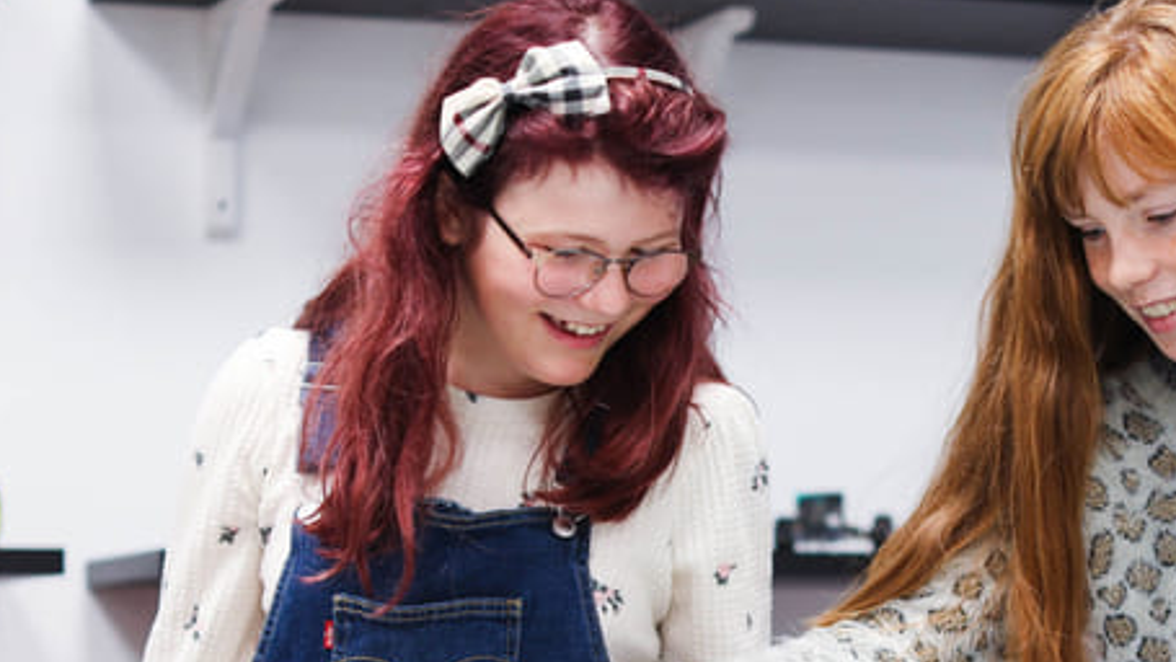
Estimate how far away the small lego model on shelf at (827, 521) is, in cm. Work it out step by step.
Edges: (777, 522), (892, 531)
Actual span ≈ 12.4 cm
Span in pixels = √((892 - 777)² + (531 - 522)²) = 115 px
Focal length ≈ 2230 px
Depth = focal length · actual span / span in pixels = 2230 · 12.4 / 115 = 240.5 cm
